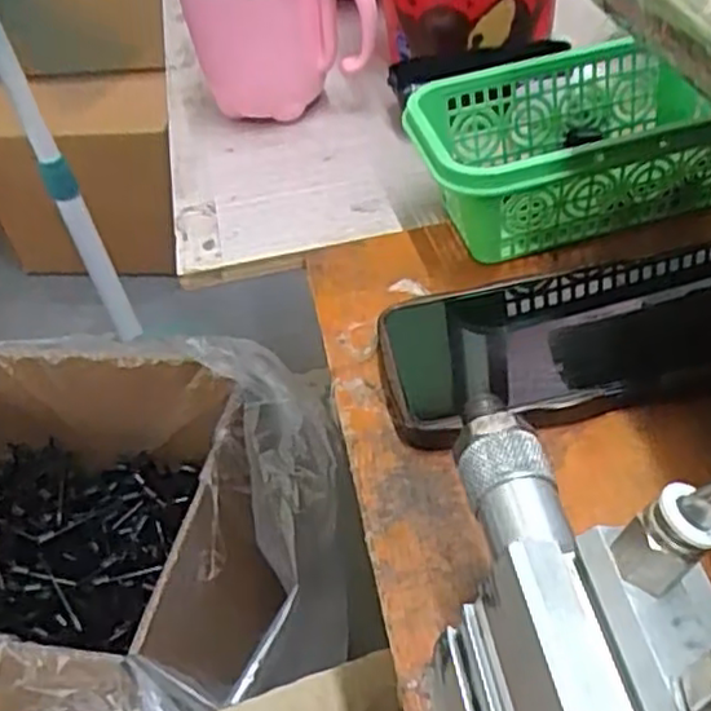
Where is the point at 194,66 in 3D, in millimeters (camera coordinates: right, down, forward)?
(-109, -196, 598)

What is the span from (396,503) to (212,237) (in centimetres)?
20.6

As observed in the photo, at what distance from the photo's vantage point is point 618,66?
41.9cm

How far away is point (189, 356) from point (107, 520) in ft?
0.66

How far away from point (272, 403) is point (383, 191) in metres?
0.28

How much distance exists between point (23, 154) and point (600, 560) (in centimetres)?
149.0

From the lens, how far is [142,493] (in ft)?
2.78

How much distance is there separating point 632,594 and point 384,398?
18.8cm

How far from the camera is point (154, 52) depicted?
56.81 inches

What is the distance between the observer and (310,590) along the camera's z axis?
588 millimetres

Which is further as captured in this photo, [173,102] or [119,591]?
[119,591]

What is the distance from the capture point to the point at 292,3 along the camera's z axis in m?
0.48

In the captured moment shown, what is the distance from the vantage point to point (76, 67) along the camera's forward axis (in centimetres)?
158.6

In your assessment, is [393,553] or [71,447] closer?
[393,553]

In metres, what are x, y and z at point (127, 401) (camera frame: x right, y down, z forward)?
(-0.223, 0.049, 0.832)

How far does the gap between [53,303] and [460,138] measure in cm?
134.6

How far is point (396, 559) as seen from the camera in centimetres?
27.8

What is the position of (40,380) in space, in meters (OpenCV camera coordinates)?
(-0.306, 0.028, 0.835)

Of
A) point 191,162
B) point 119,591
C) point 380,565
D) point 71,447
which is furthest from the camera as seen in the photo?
point 71,447

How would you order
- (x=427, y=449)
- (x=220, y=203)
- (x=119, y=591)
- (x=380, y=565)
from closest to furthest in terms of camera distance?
(x=380, y=565) → (x=427, y=449) → (x=220, y=203) → (x=119, y=591)

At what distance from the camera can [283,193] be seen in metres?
0.47

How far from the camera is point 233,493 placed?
0.68m

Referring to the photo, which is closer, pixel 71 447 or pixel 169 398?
pixel 169 398
